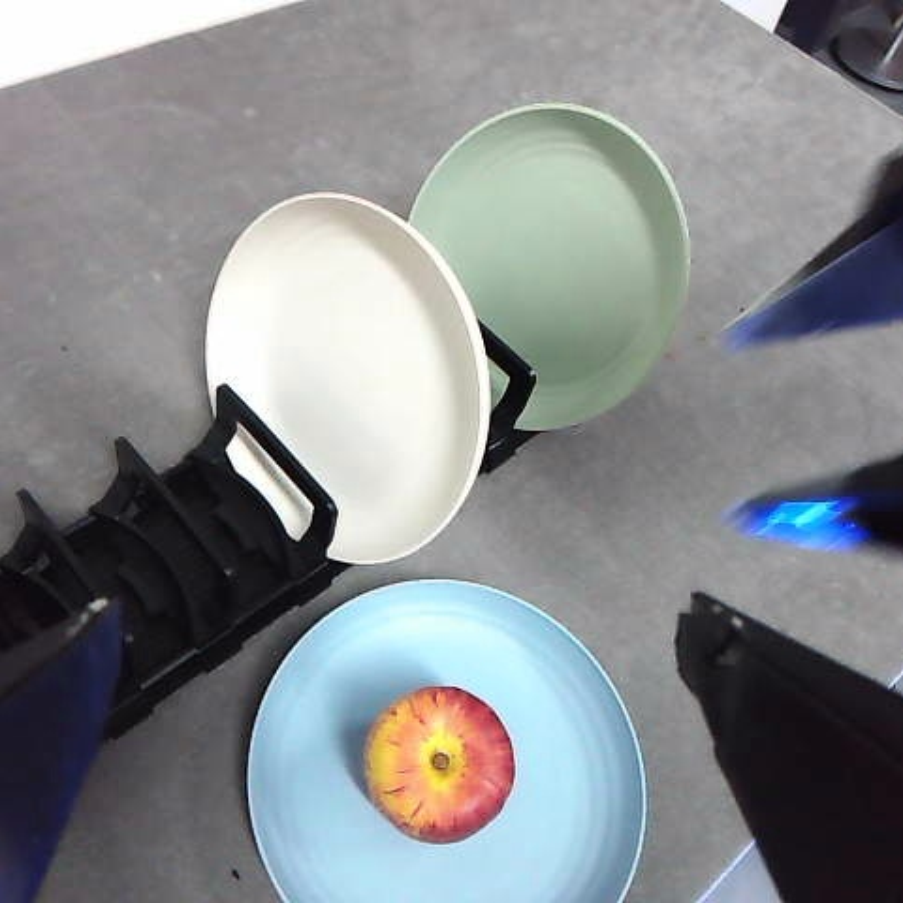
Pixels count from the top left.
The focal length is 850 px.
- how far left-right is the blue plate @ (563, 841) relative to the hand
In centimetres, please. No need to be exact. Tell me briefly.
- Taken left-right from the claw, the blue plate @ (563, 841) is located 8 centimeters right.
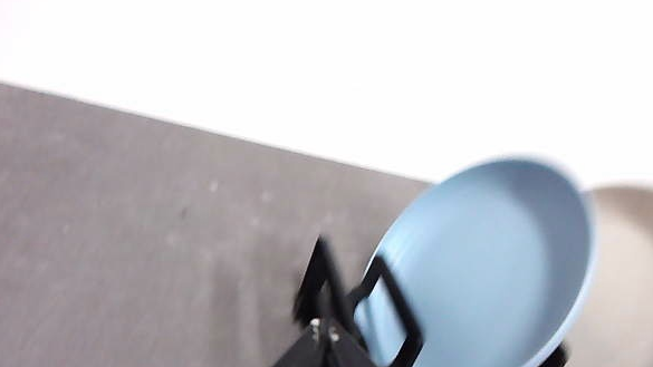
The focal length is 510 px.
- how far left-right is the blue plate @ (488, 253) relative to the hand
In centimetres, please. No need to be exact. Tell me briefly.
- Taken left-right from the claw, the blue plate @ (488, 253) is located 13 centimeters right.
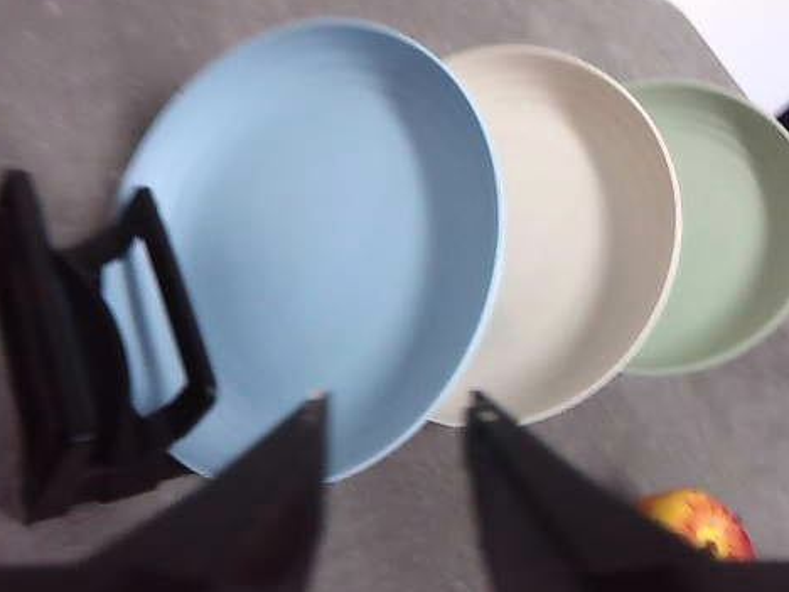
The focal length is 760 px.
- how far left-right is the blue plate @ (321, 176) relative to the hand
In centimetres, please. No need to be exact. Tell me briefly.
- Taken left-right from the claw, the blue plate @ (321, 176) is located 4 centimeters left.
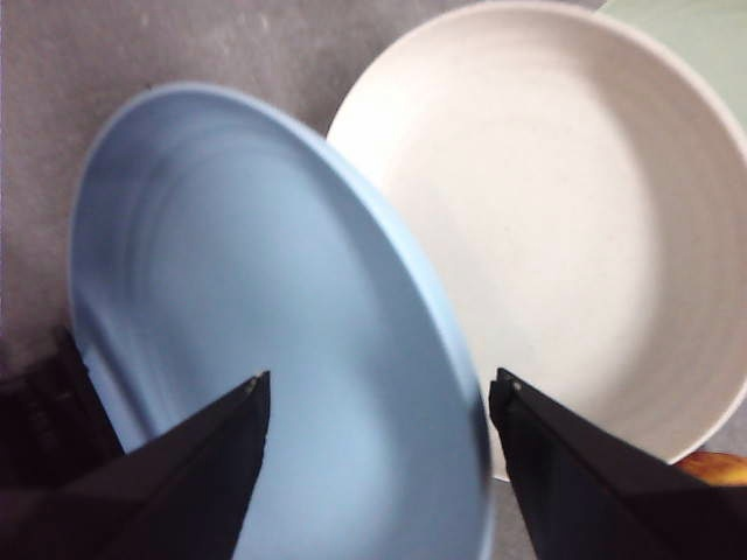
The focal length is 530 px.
- how far left-right is the blue plate @ (235, 253) relative to the hand
In centimetres, please. No need to be exact. Tell me briefly.
- Taken left-right from the claw, the blue plate @ (235, 253) is located 5 centimeters left.
